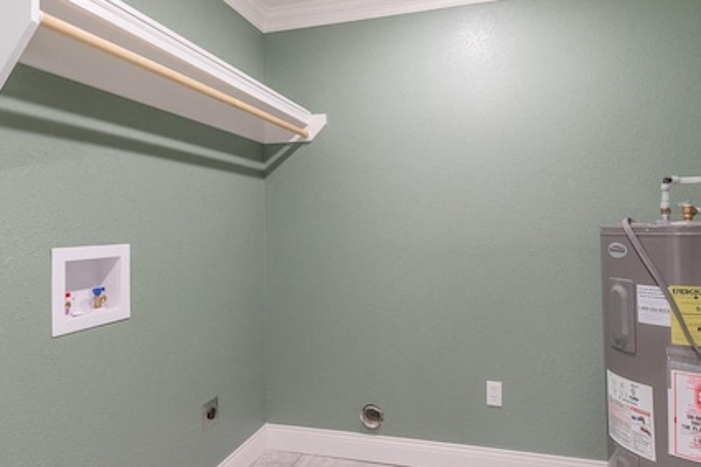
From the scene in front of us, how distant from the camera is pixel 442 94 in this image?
7.52ft

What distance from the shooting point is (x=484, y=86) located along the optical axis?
7.31ft

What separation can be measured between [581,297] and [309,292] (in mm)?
1344

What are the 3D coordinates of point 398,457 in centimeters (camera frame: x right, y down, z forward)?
(25, 113, 241)

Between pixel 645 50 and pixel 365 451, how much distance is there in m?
2.34

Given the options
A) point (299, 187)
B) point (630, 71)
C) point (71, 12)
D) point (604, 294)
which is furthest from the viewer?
point (299, 187)

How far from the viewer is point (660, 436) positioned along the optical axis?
1515 millimetres

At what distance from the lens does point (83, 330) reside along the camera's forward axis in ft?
4.96

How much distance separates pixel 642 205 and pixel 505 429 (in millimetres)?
1219

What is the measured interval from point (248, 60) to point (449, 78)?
1.04m

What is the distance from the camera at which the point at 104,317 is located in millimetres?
1580

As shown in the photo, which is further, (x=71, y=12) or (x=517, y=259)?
(x=517, y=259)

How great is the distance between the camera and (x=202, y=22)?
206cm

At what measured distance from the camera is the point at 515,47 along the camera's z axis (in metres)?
2.18

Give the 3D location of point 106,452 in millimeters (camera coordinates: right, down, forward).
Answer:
(-793, 713, 1598)

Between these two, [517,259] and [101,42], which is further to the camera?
[517,259]

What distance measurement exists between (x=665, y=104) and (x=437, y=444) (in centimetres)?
191

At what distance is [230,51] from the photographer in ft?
7.42

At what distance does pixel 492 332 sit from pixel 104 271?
1.68 metres

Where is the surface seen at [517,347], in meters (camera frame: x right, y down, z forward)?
(0.80, 0.54, 2.23)

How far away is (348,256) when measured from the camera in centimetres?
247

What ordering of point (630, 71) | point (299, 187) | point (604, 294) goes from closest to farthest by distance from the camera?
point (604, 294) → point (630, 71) → point (299, 187)
